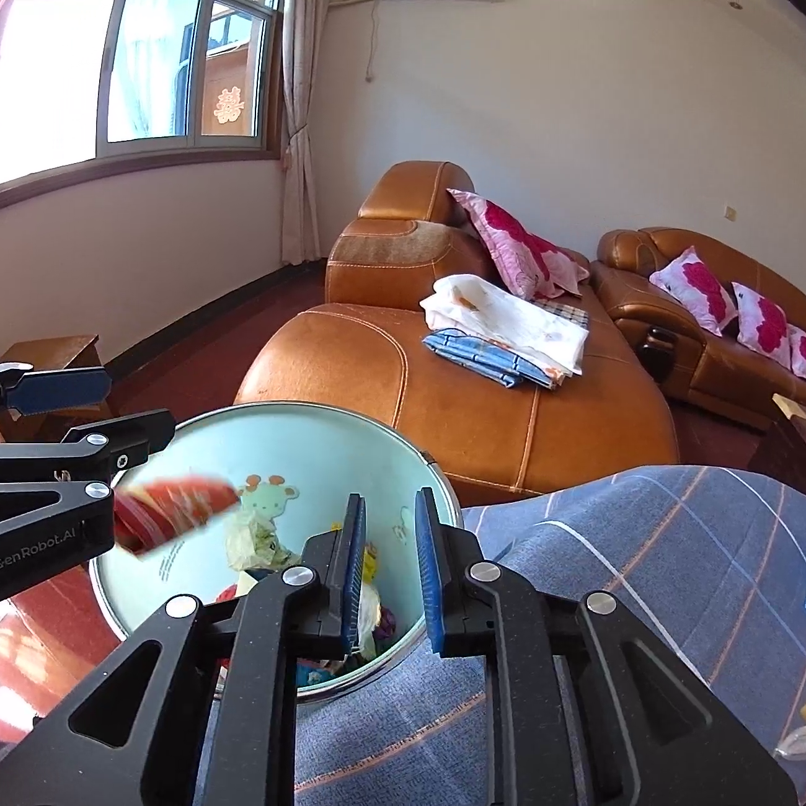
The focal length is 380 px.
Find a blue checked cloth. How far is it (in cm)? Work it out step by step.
Pixel: (475, 354)
Edges: (431, 333), (551, 389)
Size in the image = √((551 − 431)² + (389 − 333)²) = 132 px
True size ≈ 28.2 cm
Distance = focal length × true size / size in the image = 380 × 28.2 / 132 = 81.2 cm
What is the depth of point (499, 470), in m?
0.660
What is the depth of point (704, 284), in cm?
140.5
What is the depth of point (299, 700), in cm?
12.1
